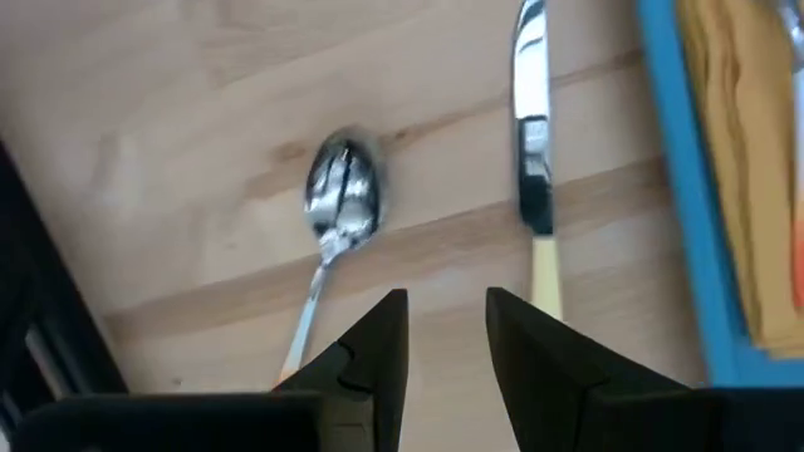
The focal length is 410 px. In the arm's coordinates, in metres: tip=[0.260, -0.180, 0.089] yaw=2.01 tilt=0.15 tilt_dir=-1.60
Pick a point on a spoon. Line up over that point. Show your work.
Spoon: pixel (344, 192)
Spot straight below the gripper: (452, 213)
Error right in the image ≈ -0.052 m
Error up in the image ≈ 0.012 m
Image right, in the arm's axes = (cos(yaw), sin(yaw)) = (cos(2.01), sin(2.01)) = (-0.425, 0.905)
Image up, in the arm's axes = (-sin(yaw), cos(yaw)) = (-0.905, -0.425)
Move = error right · image right + error up · image up = -0.052 · (-0.425, 0.905) + 0.012 · (-0.905, -0.425) = (0.011, -0.052) m
Goal = tip + move = (0.260, -0.180) + (0.011, -0.052) = (0.271, -0.232) m
Distance to move = √(0.011² + (-0.052)²) = 0.053 m
Lined up before the move (within 0.02 m)? 0.053 ≥ 0.02, so no
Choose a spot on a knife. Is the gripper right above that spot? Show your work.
Knife: pixel (532, 70)
Spot straight below the gripper: (452, 213)
Error right in the image ≈ 0.035 m
Error up in the image ≈ 0.068 m
Image right, in the arm's axes = (cos(yaw), sin(yaw)) = (cos(2.01), sin(2.01)) = (-0.425, 0.905)
Image up, in the arm's axes = (-sin(yaw), cos(yaw)) = (-0.905, -0.425)
Move = error right · image right + error up · image up = 0.035 · (-0.425, 0.905) + 0.068 · (-0.905, -0.425) = (-0.076, 0.003) m
Goal = tip + move = (0.260, -0.180) + (-0.076, 0.003) = (0.184, -0.177) m
Distance to move = √((-0.076)² + 0.003²) = 0.076 m
Lined up (within 0.02 m)? 0.076 ≥ 0.02, so no
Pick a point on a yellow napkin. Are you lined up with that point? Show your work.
Yellow napkin: pixel (733, 30)
Spot straight below the gripper: (452, 213)
Error right in the image ≈ 0.109 m
Error up in the image ≈ 0.080 m
Image right, in the arm's axes = (cos(yaw), sin(yaw)) = (cos(2.01), sin(2.01)) = (-0.425, 0.905)
Image up, in the arm's axes = (-sin(yaw), cos(yaw)) = (-0.905, -0.425)
Move = error right · image right + error up · image up = 0.109 · (-0.425, 0.905) + 0.080 · (-0.905, -0.425) = (-0.119, 0.065) m
Goal = tip + move = (0.260, -0.180) + (-0.119, 0.065) = (0.141, -0.115) m
Distance to move = √((-0.119)² + 0.065²) = 0.136 m
Lined up (within 0.02 m)? 0.136 ≥ 0.02, so no
